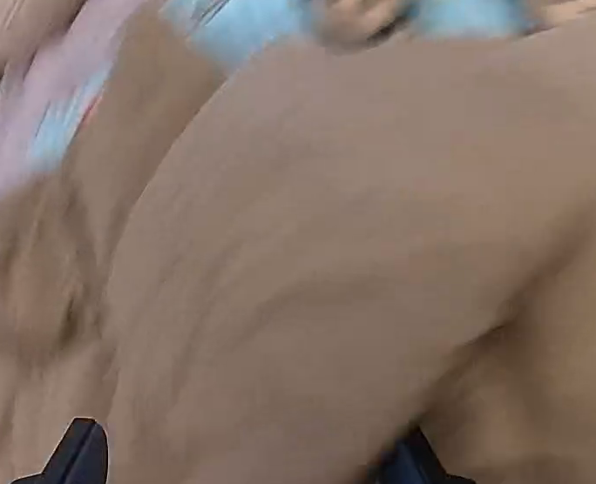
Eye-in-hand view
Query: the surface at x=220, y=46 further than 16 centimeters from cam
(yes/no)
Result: Yes
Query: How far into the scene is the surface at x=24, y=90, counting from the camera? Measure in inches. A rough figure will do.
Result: About 21 inches
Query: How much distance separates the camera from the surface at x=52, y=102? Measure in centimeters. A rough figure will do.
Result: About 45 centimeters
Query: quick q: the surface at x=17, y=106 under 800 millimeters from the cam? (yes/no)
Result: Yes
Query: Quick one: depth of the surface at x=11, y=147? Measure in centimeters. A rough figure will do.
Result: About 50 centimeters
